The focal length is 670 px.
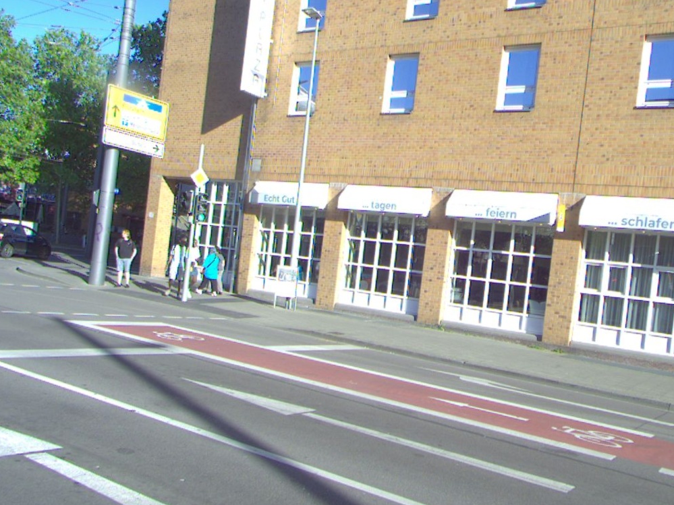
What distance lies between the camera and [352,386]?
9176 mm

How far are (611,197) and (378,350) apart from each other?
713 centimetres

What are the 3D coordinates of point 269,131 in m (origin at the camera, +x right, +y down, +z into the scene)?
(-2.26, -3.99, 23.61)

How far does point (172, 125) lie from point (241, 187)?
14.1 feet

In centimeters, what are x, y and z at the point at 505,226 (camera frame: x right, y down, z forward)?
(480, -73, 1853)

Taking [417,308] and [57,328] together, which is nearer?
[57,328]

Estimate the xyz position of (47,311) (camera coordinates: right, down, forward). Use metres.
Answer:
(-5.71, 1.16, 14.01)

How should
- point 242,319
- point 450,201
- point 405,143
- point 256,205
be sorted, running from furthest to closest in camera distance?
point 256,205
point 405,143
point 450,201
point 242,319

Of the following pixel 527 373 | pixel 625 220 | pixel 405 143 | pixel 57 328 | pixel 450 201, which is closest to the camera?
pixel 57 328

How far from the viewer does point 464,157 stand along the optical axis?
1888 cm

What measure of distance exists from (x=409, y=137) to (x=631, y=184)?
6.80 meters

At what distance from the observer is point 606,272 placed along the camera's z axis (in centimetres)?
1635

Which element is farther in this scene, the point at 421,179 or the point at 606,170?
the point at 421,179

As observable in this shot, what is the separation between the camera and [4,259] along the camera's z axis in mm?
30828

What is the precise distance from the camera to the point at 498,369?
12754mm

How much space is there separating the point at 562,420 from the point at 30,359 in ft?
22.0

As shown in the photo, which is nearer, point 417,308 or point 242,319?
point 242,319

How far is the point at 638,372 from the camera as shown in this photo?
46.8ft

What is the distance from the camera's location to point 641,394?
11338mm

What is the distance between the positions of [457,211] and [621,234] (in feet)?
14.6

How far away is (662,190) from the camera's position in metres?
15.5

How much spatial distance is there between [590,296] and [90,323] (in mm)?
11752

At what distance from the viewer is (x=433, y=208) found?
1936cm
